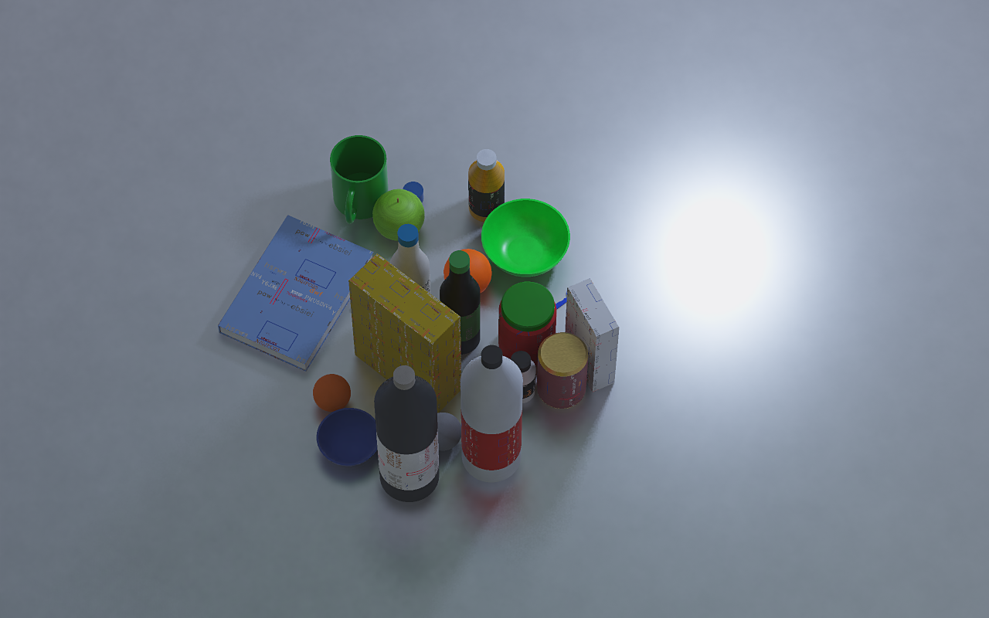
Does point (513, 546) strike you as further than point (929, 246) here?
No

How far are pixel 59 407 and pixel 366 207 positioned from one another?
56.4cm

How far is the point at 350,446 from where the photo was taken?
4.01 meters

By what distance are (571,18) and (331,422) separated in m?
0.84

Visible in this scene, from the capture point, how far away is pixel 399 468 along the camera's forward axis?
152.76 inches

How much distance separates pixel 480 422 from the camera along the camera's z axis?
3.83m

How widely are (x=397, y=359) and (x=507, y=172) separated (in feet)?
1.41

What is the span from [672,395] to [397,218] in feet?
1.64

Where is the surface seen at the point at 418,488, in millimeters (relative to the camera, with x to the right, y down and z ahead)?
(-111, 261, 3939)

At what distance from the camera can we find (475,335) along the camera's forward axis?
406.7 cm

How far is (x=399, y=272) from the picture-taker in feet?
12.82

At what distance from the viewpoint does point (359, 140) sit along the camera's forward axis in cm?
417.3

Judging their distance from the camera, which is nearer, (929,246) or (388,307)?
(388,307)

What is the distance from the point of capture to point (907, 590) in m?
3.90

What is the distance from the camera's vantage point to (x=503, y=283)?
4159mm

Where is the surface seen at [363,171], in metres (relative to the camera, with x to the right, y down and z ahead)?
(-0.206, -0.215, 4.251)
